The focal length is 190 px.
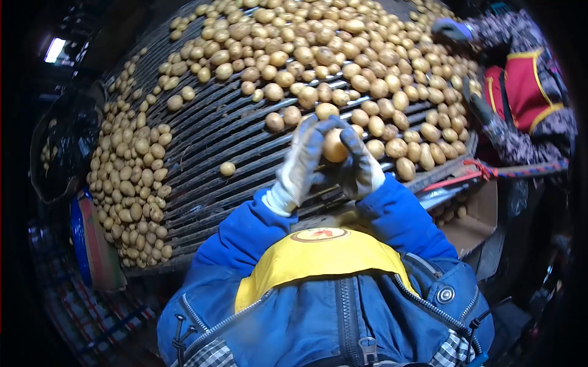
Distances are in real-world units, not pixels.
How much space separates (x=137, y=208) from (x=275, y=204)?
1.801 feet

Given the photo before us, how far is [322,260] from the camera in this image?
0.17 meters

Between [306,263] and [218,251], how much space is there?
0.612 feet

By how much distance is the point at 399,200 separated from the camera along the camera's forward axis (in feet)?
0.94

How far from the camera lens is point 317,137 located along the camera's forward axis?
26.6 cm

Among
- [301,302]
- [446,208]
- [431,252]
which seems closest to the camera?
[301,302]

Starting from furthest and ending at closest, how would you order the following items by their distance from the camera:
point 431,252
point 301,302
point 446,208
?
point 446,208 → point 431,252 → point 301,302

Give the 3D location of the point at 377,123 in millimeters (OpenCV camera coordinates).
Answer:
(197, -147, 409)

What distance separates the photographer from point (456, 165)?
391 millimetres

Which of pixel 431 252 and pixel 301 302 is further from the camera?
pixel 431 252

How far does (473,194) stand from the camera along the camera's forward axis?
1.781 feet

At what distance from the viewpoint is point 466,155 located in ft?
1.26

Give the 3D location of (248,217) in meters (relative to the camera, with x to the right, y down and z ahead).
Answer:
(-0.075, 0.053, 0.285)

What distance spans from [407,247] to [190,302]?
1.076ft

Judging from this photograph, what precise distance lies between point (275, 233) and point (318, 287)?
0.466 feet

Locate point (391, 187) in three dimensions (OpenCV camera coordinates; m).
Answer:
(0.159, 0.006, 0.288)

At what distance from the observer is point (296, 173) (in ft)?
0.86

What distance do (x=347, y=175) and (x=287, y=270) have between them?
0.709 ft

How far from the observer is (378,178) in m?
0.28

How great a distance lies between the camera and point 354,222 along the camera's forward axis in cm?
42.2

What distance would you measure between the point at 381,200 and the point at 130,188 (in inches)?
28.72
